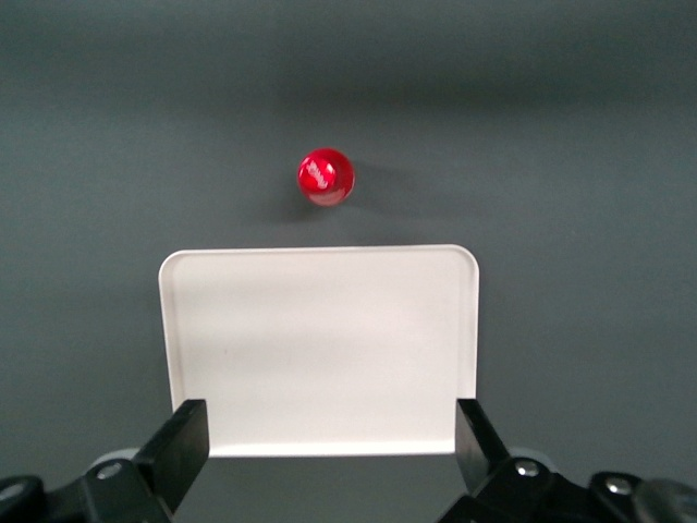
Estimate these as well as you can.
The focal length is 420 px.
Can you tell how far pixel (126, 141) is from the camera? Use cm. Around 48.5 cm
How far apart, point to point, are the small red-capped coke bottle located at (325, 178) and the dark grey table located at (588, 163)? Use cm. Around 34.8 cm
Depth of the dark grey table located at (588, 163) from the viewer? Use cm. Around 48.8 cm
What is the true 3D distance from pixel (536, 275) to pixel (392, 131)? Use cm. Around 24.5 cm
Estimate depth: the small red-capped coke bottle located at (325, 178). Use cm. Around 31.4 cm
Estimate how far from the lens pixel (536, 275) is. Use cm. Around 50.9 cm
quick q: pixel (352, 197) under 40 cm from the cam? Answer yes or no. No
